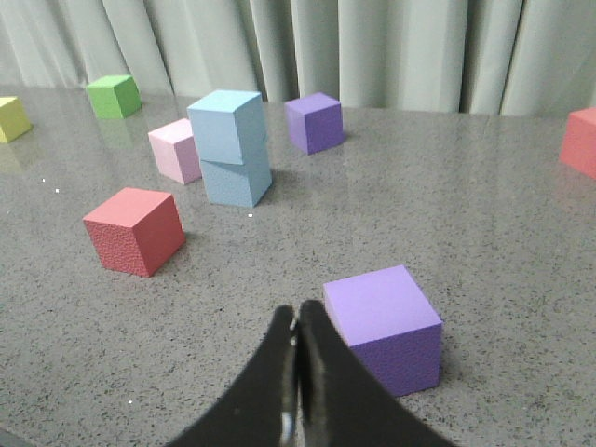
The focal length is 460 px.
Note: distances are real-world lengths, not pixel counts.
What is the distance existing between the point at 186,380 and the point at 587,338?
0.294 m

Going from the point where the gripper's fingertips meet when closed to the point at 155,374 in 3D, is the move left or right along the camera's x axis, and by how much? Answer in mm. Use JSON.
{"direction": "left", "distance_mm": 109}

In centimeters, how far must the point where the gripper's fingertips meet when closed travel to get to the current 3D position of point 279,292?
29.8

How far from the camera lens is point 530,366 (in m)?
0.321

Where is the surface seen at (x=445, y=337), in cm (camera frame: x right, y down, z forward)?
(11.4, 9.5, 35.0)

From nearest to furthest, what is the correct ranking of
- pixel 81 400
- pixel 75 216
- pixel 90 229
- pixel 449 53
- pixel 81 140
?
pixel 81 400
pixel 90 229
pixel 75 216
pixel 449 53
pixel 81 140

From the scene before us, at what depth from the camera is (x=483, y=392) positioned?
0.308 metres

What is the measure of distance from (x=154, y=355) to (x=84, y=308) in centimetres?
10.1

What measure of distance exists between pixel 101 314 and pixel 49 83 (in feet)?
2.852

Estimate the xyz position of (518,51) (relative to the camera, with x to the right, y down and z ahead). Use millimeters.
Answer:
(309, -223, 642)

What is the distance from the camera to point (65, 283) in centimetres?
45.6

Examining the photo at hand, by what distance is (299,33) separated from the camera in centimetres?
76.3

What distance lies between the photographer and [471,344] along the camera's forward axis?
0.343 metres

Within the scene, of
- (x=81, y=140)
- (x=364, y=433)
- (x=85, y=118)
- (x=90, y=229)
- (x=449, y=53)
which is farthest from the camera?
(x=85, y=118)

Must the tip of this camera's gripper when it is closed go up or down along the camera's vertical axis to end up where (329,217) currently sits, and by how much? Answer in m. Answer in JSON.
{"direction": "up", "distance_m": 0.027}

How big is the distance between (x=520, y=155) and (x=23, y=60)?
3.527 feet

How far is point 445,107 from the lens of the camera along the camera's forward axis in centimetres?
71.7

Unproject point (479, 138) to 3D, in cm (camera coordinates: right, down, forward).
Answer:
(25.0, -10.1, 62.8)

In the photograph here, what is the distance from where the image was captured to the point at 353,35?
2.363 feet

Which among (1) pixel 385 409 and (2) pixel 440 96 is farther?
(2) pixel 440 96

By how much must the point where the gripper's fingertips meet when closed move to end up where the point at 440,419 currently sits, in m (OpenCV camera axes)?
(0.090, 0.100, 0.179)

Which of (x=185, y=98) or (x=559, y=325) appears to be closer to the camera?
(x=559, y=325)

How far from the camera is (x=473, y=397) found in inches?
12.07

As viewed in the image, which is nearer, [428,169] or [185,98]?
[428,169]

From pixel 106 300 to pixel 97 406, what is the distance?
117 millimetres

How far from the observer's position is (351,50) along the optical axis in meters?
0.734

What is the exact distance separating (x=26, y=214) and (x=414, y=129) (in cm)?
53.7
